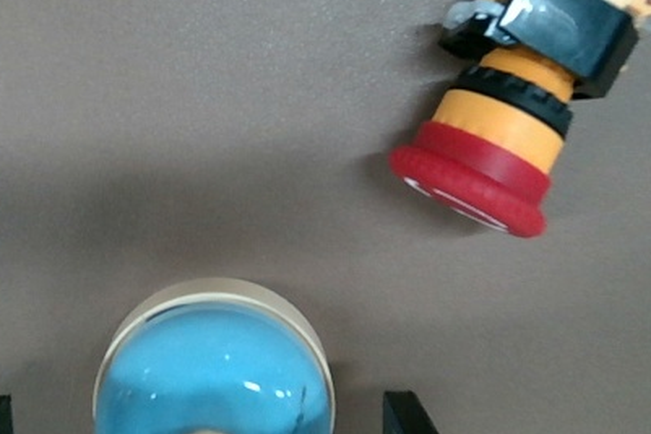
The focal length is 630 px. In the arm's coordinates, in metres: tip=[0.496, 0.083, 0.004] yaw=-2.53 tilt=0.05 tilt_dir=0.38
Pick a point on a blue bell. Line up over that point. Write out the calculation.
Blue bell: at (215, 433)
Going straight down, the gripper lands at: (197, 405)
Error right in the picture ≈ 0.007 m
Error up in the picture ≈ 0.008 m, after correcting for the viewing angle (in raw pixels, the point is below the landing spot)
Picture right, in the arm's axes = (cos(yaw), sin(yaw)) = (cos(-2.53), sin(-2.53)) = (-0.819, -0.574)
Picture up, in the arm's axes = (-sin(yaw), cos(yaw)) = (0.574, -0.819)
Move = error right × picture right + error up × picture up = 0.007 × (-0.819, -0.574) + 0.008 × (0.574, -0.819) = (-0.001, -0.011) m
Target = tip + move = (0.496, 0.083) + (-0.001, -0.011) = (0.495, 0.072) m
Length of the move = √((-0.001)² + (-0.011)²) = 0.011 m
Lined up to begin with (within 0.02 m)? 0.011 < 0.02, so yes
